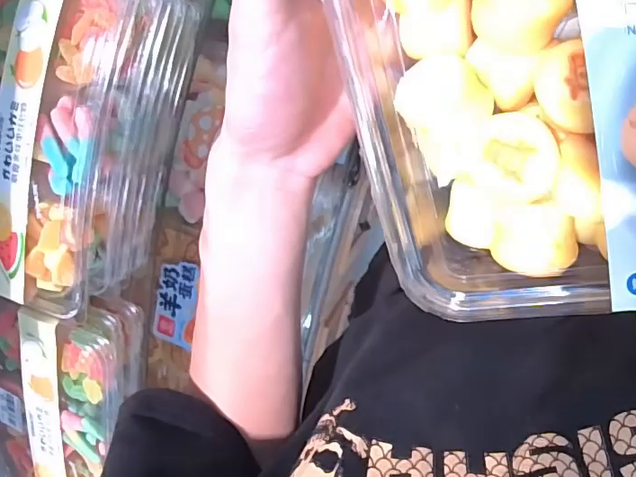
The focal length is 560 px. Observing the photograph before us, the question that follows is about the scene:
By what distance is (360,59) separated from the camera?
191 millimetres

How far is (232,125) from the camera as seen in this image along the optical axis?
0.687ft

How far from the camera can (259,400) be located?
11.59 inches

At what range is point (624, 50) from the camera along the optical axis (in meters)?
0.145

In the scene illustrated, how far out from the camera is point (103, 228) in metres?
0.368

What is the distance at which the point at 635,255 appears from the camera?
17.2 centimetres

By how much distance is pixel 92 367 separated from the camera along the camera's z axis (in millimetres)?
399
